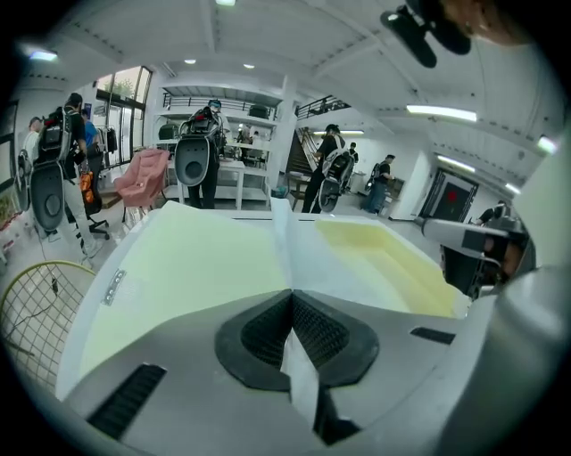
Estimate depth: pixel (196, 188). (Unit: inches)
About 49.6 inches

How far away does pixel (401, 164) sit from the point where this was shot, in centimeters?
About 319.7 centimeters

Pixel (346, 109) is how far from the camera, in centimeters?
About 338.4 centimeters

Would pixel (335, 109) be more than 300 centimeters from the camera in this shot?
Yes

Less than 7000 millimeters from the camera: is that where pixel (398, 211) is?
Yes

